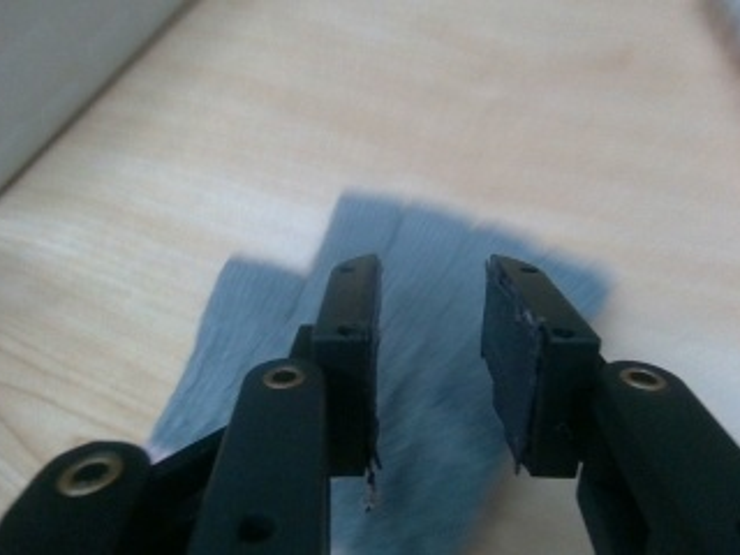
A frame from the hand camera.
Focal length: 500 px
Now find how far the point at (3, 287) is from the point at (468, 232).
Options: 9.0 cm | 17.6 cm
17.6 cm
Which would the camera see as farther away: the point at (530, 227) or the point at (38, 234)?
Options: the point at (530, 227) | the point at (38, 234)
the point at (38, 234)
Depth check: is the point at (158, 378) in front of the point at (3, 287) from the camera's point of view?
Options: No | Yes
Yes
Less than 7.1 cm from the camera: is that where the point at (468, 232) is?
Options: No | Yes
No
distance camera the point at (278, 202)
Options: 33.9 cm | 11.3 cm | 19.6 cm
19.6 cm
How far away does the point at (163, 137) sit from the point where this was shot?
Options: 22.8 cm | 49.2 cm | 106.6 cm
22.8 cm
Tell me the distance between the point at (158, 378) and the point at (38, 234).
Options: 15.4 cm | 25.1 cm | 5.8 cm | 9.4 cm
9.4 cm
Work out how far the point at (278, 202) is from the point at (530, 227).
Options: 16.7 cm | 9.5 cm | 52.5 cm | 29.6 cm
9.5 cm
